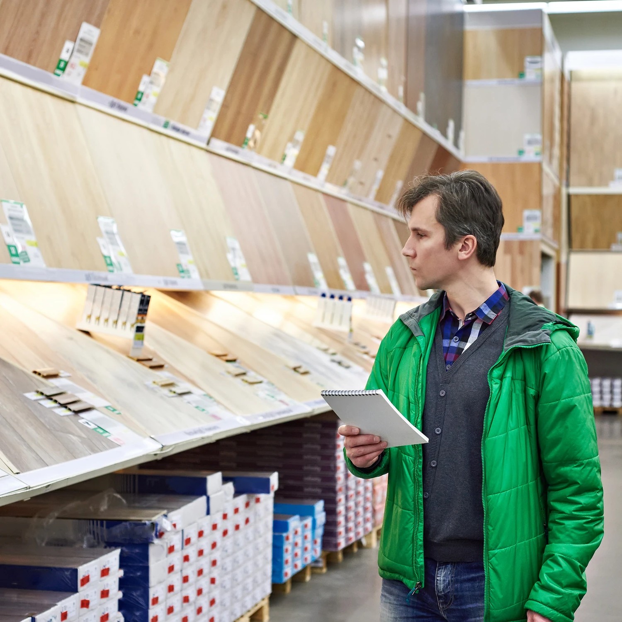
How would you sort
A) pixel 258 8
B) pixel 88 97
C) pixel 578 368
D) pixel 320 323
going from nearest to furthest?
pixel 578 368
pixel 88 97
pixel 258 8
pixel 320 323

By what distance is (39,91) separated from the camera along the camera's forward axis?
3.73 metres

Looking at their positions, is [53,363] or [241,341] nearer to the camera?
[53,363]

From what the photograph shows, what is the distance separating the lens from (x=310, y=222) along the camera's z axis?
648 centimetres

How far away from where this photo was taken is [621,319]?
543 inches

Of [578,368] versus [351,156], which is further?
[351,156]

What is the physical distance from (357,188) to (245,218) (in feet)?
7.84

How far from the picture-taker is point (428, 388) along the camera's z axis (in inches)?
77.7

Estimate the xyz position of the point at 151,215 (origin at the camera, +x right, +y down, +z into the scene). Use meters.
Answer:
(-0.79, -0.47, 4.30)

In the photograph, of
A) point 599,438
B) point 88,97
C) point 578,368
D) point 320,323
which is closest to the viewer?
point 578,368

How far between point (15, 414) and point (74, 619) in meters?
0.61

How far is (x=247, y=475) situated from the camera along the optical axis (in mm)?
3881

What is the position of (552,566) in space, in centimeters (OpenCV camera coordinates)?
(49, 52, 179)

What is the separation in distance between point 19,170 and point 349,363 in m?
2.52

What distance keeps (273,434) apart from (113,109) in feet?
6.66

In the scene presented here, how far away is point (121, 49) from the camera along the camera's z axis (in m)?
4.12

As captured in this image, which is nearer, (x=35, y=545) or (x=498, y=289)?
(x=498, y=289)

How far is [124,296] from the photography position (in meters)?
3.57

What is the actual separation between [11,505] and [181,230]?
1818 millimetres

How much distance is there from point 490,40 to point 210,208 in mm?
6794

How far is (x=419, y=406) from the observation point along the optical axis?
6.44 ft

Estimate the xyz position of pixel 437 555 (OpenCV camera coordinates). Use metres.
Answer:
(0.28, 0.54, 1.91)

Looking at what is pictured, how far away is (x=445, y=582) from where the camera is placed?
189cm
